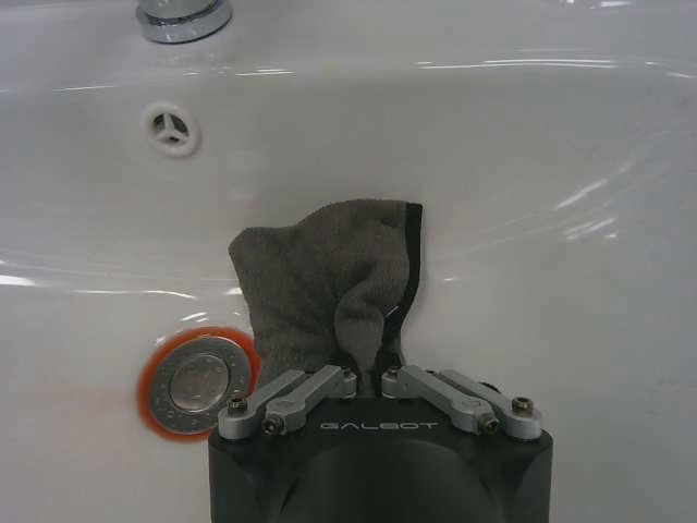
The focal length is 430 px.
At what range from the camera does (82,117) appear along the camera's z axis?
23.4 centimetres

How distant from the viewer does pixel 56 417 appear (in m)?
0.270

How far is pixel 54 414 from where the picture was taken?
271 millimetres

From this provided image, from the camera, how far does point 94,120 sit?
23.5 cm

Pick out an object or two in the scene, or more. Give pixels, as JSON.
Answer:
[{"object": "towel", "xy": [328, 288]}, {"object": "red-ringed drain", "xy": [198, 379]}]

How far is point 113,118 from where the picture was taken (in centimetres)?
23.3
